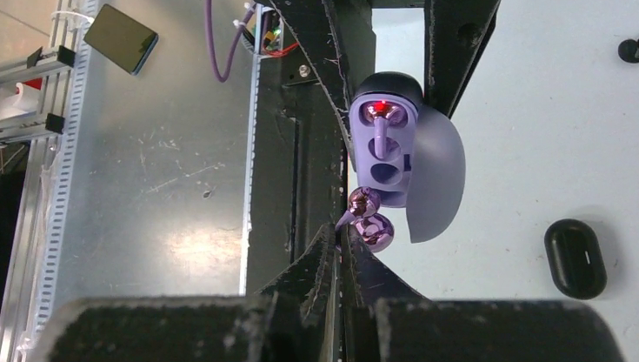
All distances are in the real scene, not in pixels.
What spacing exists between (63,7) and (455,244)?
803 mm

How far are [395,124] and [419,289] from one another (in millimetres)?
267

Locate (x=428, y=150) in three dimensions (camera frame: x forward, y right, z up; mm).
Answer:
(121, 36, 10)

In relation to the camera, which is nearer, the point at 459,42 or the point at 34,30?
the point at 459,42

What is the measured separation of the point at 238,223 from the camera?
463mm

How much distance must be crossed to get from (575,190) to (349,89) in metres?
0.283

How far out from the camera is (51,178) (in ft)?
2.076

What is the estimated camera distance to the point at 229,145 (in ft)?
1.620

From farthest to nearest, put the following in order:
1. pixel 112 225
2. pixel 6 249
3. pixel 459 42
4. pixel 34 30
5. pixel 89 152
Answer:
pixel 34 30
pixel 6 249
pixel 89 152
pixel 112 225
pixel 459 42

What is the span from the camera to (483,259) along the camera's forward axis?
342 mm

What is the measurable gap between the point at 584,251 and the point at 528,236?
4.7 cm

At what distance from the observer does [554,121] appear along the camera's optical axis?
1.116 feet

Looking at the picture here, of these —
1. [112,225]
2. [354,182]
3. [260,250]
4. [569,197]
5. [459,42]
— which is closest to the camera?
[459,42]

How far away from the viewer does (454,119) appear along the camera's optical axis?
1.248 feet

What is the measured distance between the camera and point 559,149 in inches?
13.13

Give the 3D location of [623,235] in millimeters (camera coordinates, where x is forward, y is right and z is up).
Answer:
(299, 258, -46)

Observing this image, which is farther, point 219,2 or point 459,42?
point 219,2

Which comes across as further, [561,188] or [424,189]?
[561,188]

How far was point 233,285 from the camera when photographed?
44.8cm

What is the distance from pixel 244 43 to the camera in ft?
1.702

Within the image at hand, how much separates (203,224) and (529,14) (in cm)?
44.1

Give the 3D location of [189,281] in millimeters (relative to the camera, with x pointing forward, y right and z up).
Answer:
(476, -164, -126)

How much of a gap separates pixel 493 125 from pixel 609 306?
0.615 ft
